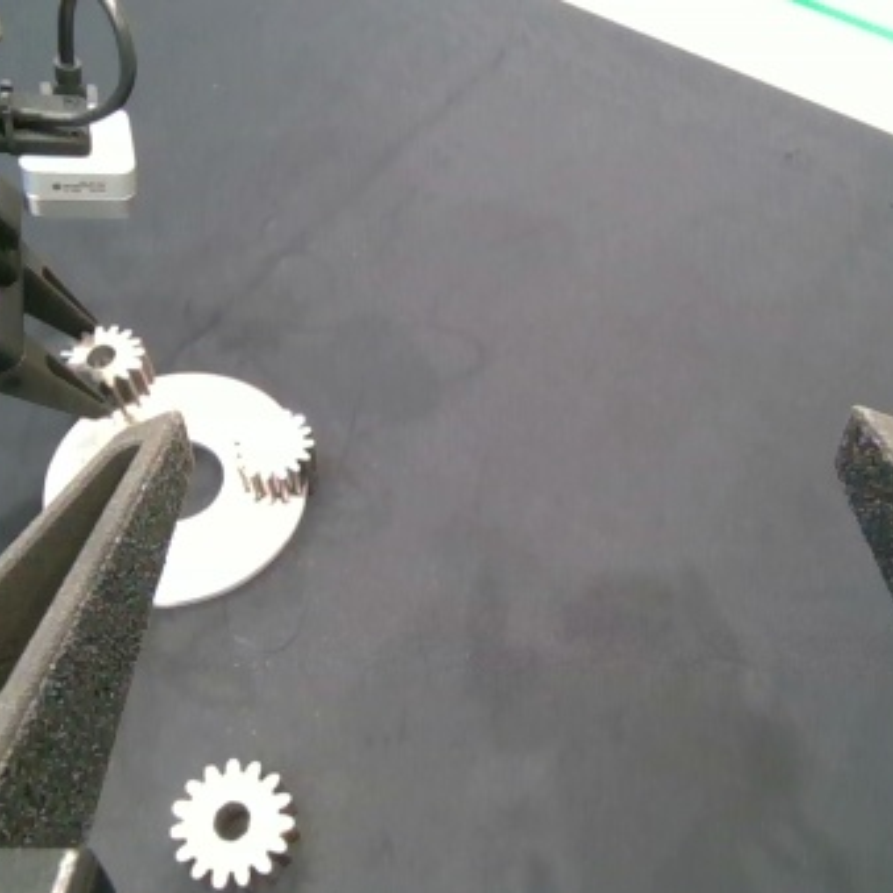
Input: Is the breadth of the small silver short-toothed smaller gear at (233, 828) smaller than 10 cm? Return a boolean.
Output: true
